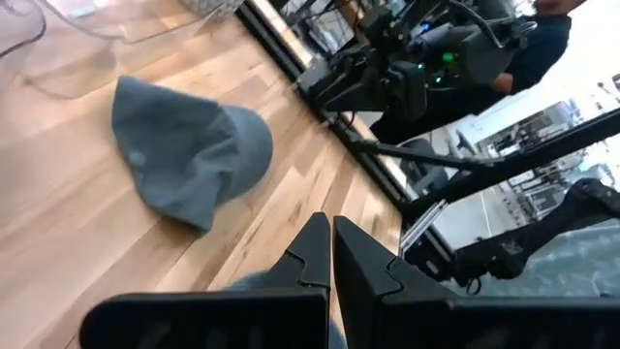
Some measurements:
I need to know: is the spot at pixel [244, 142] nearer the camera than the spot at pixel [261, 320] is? No.
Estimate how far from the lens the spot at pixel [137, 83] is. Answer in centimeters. 34.2 cm.
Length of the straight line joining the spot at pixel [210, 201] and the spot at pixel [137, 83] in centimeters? 15.2 cm.
